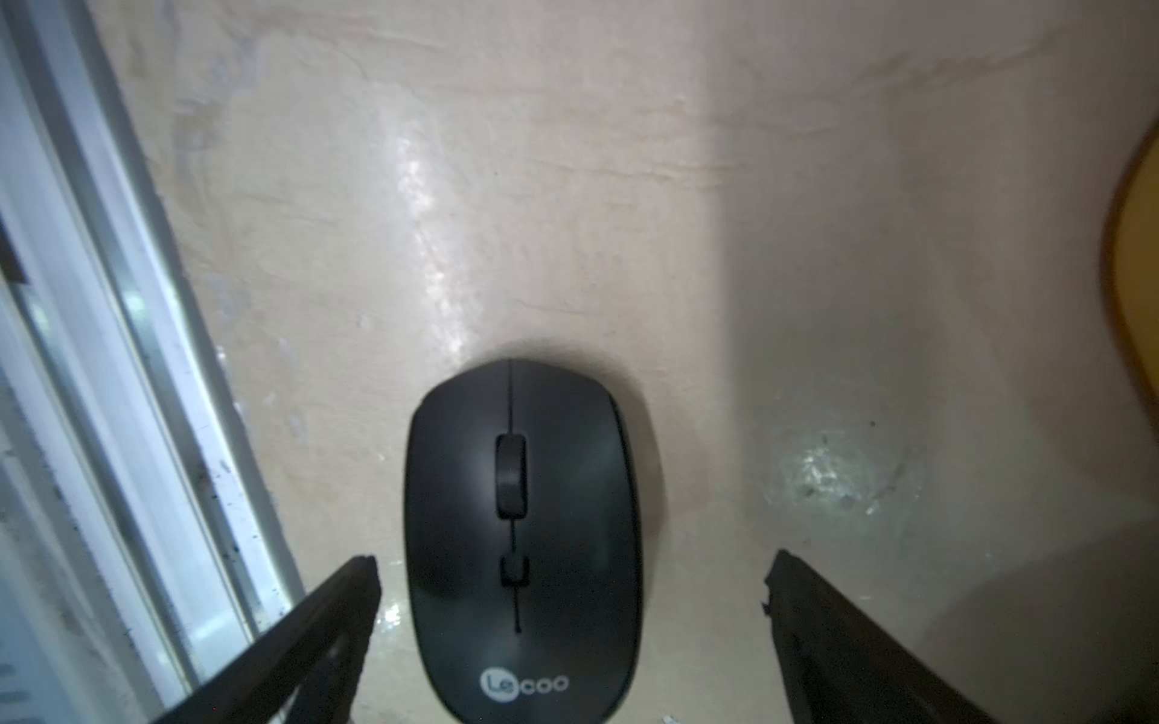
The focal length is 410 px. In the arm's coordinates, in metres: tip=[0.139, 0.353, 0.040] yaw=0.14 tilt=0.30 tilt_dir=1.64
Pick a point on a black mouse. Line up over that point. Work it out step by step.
Black mouse: pixel (521, 533)
Spot straight below the gripper: (574, 586)
Offset right in the image ≈ -0.012 m
Offset up in the image ≈ 0.012 m
Image right, in the arm's axes = (cos(yaw), sin(yaw)) = (cos(0.14), sin(0.14)) = (0.990, 0.140)
Image up, in the arm's axes = (-sin(yaw), cos(yaw)) = (-0.140, 0.990)
Move = offset right × image right + offset up × image up = -0.012 × (0.990, 0.140) + 0.012 × (-0.140, 0.990) = (-0.014, 0.010) m
Target = tip + move = (0.139, 0.353) + (-0.014, 0.010) = (0.125, 0.363) m
Distance to move = √((-0.014)² + 0.010²) = 0.017 m
Lined up before the move (within 0.02 m)? 0.017 < 0.02, so yes
